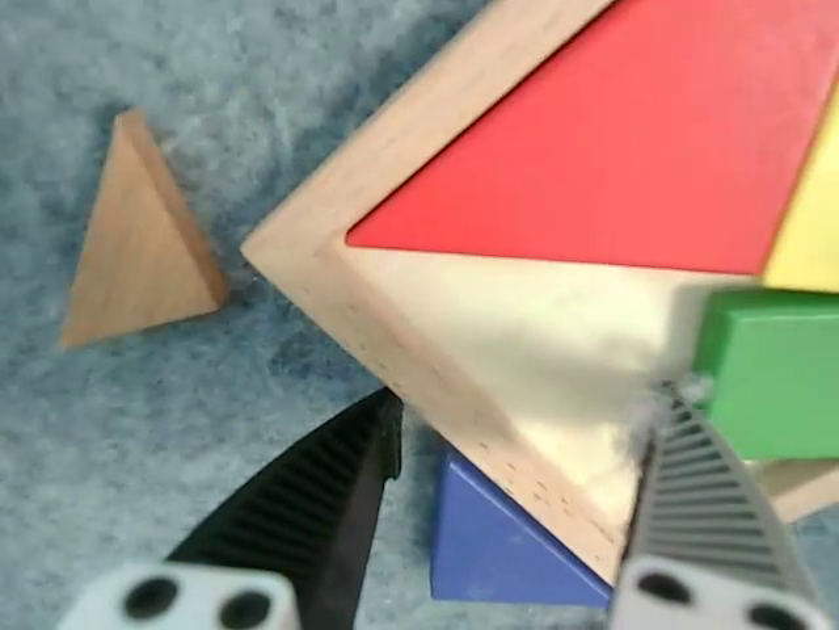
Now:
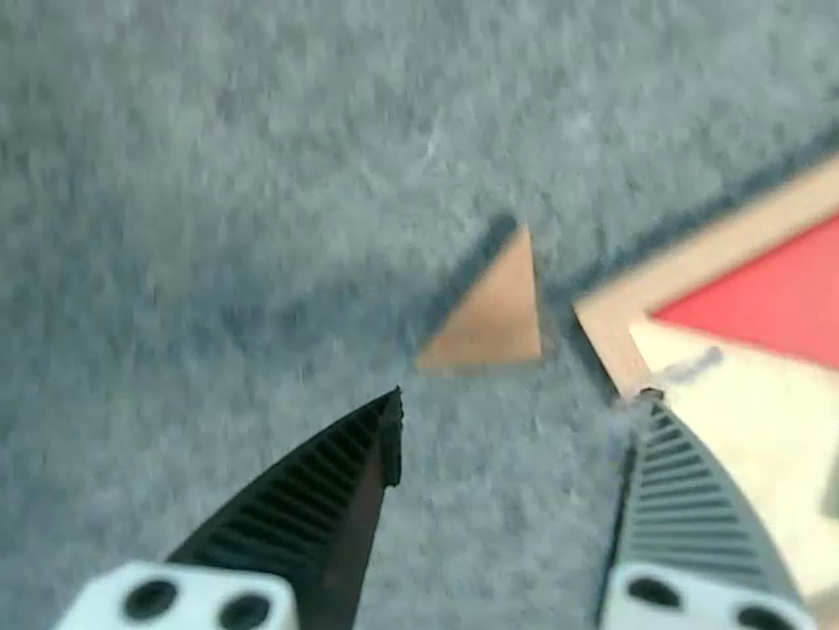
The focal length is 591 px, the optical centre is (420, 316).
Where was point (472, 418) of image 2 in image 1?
[188, 389]
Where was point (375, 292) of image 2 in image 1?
out of view
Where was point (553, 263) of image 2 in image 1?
[210, 165]
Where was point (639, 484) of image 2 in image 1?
on the gripper
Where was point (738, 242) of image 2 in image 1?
[449, 92]
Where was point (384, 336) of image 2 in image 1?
[25, 309]
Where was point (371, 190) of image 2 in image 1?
out of view
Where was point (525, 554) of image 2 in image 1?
hidden
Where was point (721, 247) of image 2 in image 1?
[425, 105]
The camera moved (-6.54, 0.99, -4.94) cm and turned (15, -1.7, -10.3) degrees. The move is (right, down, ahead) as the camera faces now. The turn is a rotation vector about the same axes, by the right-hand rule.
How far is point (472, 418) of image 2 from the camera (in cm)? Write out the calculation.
Match in image 1: (188, 389)
Lens distortion: small
With the camera's turn undone = (188, 389) rotated by (-15, 1.7, 10.3) degrees = (171, 508)
Shift in x = 171 - 472 = -301 px
Pixels from centre = 171 - 420 = -249 px
Depth = (focal length × move right - pixels from centre × move ahead) / shift = (591 × (-6.54) - (-249) × (-4.94)) / (-301) = (-3865.14 - 1230.06) / (-301) = -5095.2 / (-301) = 16.9 cm
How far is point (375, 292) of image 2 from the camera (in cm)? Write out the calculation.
Match in image 1: out of view, so can't triangulate
Depth ≈ 16.4 cm
